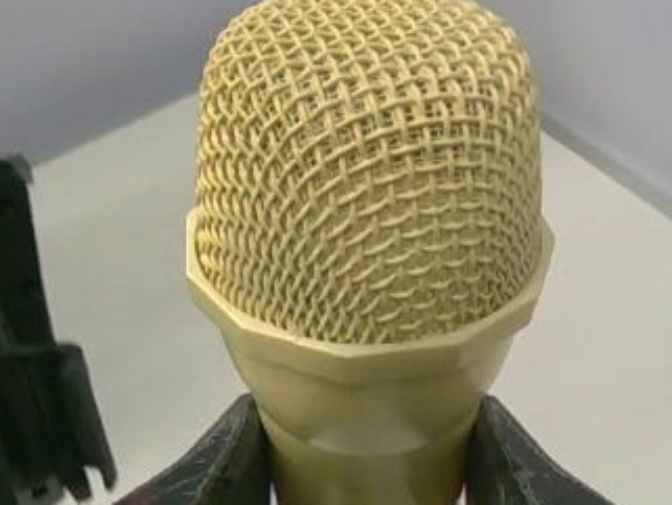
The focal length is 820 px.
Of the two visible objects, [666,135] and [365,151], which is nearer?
[365,151]

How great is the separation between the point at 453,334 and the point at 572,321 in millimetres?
560

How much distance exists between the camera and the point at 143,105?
3.047ft

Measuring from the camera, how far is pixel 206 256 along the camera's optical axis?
110 mm

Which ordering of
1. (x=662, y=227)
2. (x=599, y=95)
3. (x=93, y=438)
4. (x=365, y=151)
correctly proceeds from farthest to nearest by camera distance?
(x=599, y=95)
(x=662, y=227)
(x=93, y=438)
(x=365, y=151)

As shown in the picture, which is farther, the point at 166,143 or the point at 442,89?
the point at 166,143

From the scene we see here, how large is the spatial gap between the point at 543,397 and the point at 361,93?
0.531m

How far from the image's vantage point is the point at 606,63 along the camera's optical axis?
0.728m

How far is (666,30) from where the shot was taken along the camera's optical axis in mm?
653

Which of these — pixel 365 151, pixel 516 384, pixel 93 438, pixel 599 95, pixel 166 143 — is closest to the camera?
pixel 365 151

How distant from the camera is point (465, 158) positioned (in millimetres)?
96

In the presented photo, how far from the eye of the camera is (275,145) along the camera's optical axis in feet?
0.318

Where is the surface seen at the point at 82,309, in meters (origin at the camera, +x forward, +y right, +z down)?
(0.693, -0.209, 0.047)

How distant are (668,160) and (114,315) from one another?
49.7 centimetres

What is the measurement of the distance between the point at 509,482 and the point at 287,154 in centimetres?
4.8

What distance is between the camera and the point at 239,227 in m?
0.104

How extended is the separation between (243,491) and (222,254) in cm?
3.0

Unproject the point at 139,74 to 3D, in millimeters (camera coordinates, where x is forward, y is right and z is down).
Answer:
(904, -208, -189)

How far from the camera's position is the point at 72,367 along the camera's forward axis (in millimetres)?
308

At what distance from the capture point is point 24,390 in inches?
11.67

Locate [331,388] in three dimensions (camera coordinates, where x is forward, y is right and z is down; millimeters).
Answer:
(106, 0, 18)

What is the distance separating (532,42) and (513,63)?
74.2 centimetres

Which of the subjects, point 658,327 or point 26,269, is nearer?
point 26,269
